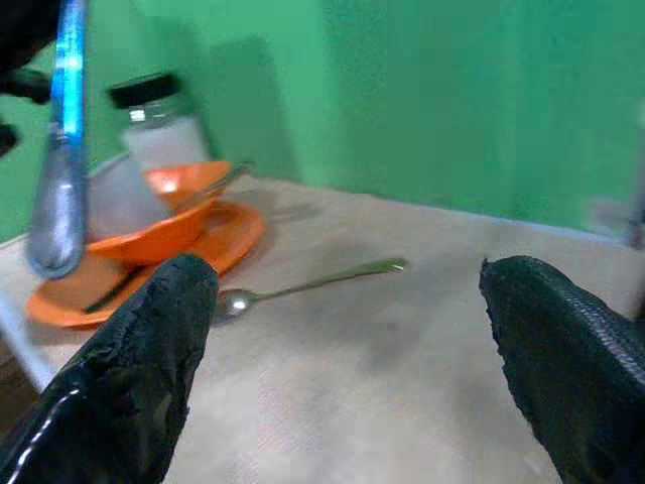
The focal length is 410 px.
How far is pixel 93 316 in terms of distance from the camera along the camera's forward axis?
0.347m

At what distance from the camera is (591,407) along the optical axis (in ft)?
0.205

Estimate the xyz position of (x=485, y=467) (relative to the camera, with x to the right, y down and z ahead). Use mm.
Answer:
(77, 109, 192)

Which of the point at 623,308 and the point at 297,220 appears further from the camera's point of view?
the point at 297,220

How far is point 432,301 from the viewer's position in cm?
29.7

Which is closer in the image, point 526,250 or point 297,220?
point 526,250

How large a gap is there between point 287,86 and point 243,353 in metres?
0.318

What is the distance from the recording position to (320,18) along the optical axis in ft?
1.317

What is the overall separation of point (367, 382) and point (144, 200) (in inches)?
10.74

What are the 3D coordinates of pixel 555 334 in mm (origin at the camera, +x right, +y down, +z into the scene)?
(41, 17, 71)

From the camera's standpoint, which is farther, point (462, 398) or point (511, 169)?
point (511, 169)

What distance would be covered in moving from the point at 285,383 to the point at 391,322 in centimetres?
8.4

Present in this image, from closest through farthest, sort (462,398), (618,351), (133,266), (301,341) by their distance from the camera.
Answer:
(618,351)
(462,398)
(301,341)
(133,266)

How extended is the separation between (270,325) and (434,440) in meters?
0.146

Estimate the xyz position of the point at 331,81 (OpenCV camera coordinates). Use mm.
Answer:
(10, -164, 428)

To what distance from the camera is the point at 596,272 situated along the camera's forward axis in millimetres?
291

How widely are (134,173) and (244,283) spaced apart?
0.151 metres

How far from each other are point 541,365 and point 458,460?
0.151 meters

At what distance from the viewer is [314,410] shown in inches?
9.35

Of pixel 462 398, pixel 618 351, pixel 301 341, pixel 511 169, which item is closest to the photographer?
pixel 618 351

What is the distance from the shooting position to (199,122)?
0.587 m

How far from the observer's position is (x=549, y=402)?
0.241 ft

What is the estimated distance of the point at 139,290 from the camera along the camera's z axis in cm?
7.6
